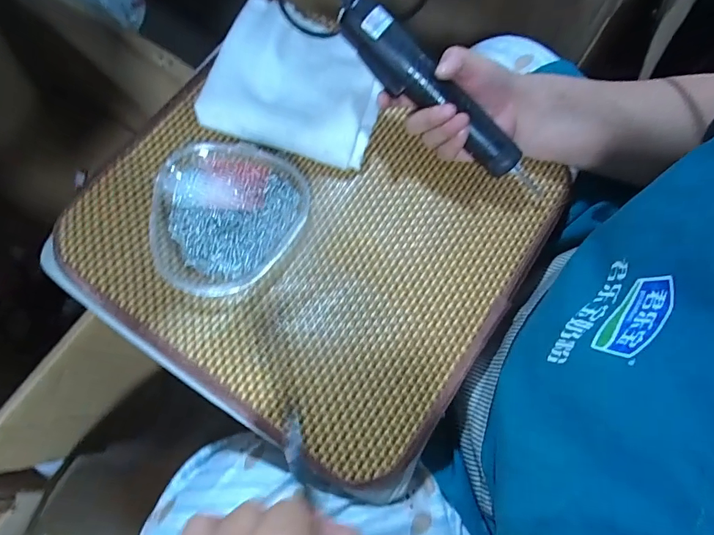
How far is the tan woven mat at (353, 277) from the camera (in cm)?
39.3
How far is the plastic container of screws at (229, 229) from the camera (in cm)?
39.5
